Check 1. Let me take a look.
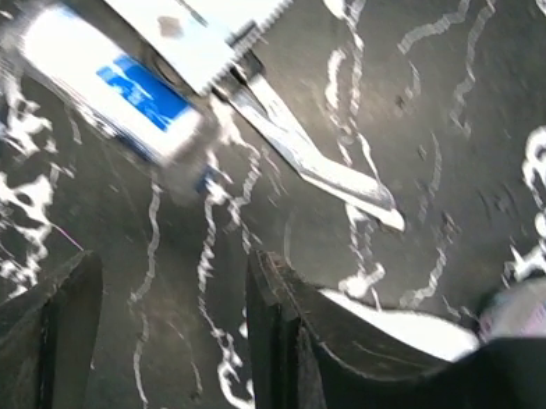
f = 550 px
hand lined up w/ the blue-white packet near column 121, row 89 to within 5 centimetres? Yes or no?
Yes.
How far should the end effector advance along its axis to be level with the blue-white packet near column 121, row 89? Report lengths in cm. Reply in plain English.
About 10.3 centimetres.
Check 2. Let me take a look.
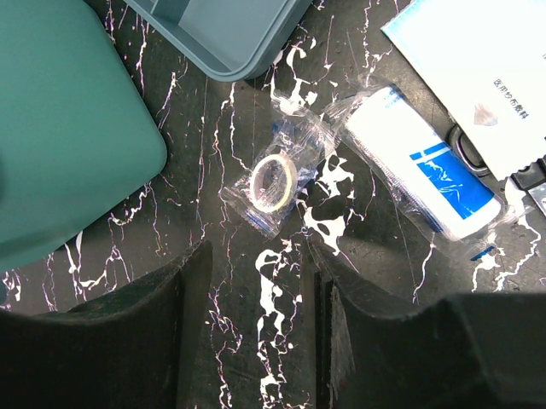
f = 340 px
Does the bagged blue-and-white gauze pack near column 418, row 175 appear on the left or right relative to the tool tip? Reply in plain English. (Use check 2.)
Going by the photo, right.
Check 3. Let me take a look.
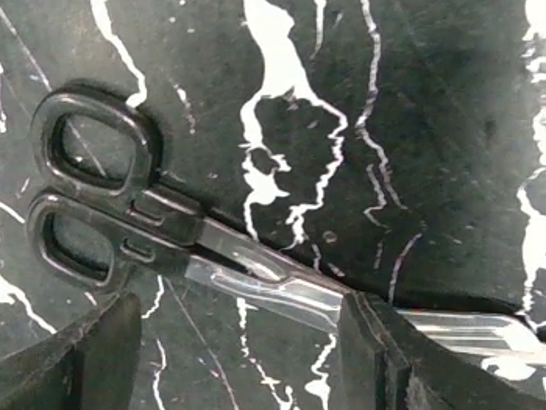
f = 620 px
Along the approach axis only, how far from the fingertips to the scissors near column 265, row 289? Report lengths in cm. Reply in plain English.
Looks like 1.0 centimetres.
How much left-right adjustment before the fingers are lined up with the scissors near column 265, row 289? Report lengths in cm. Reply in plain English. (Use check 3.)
Maybe 0.7 centimetres to the right.
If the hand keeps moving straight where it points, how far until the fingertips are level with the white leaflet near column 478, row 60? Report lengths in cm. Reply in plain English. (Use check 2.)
Looks like 7.1 centimetres.
